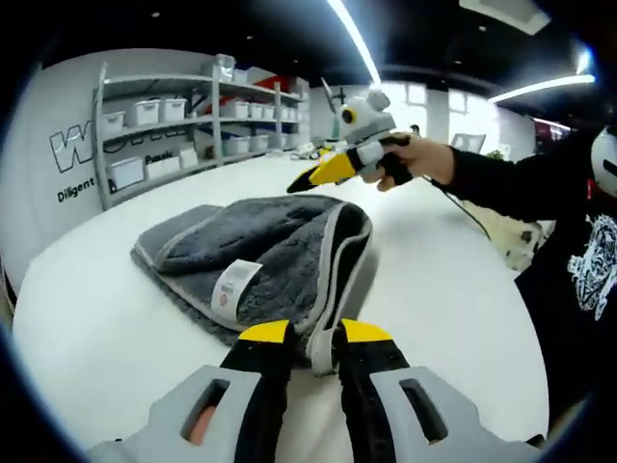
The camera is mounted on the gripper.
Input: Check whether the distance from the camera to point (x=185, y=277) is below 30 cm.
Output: Yep
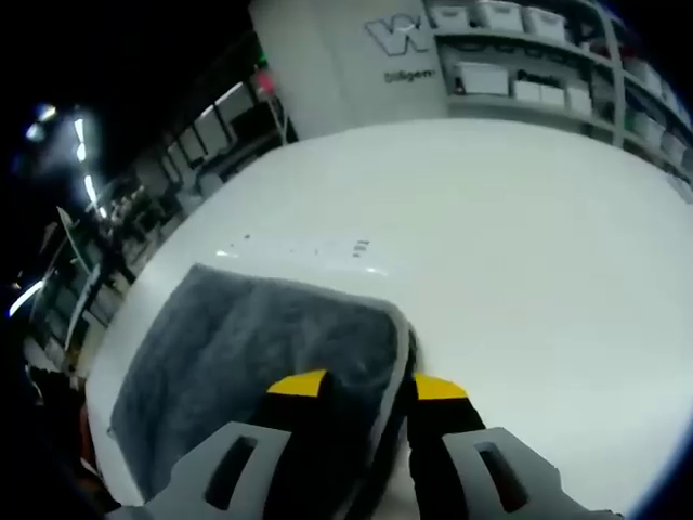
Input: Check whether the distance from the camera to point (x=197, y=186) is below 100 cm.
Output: Nope
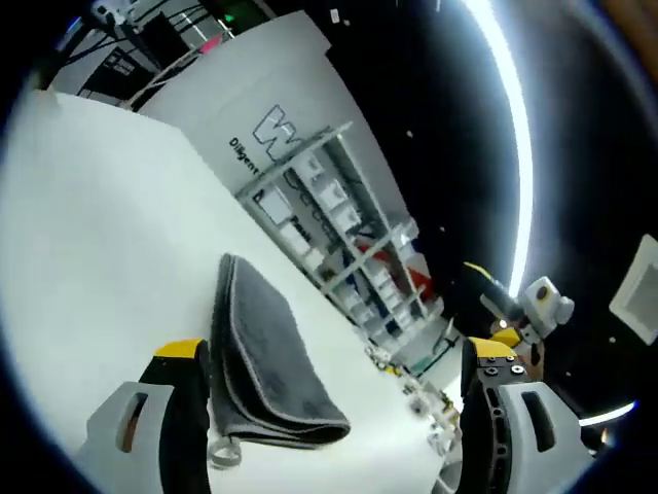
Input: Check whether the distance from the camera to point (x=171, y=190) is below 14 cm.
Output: Nope
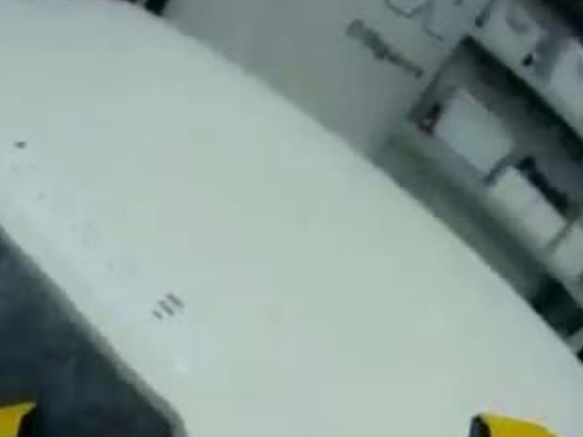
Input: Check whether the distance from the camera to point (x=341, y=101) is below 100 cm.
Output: Nope
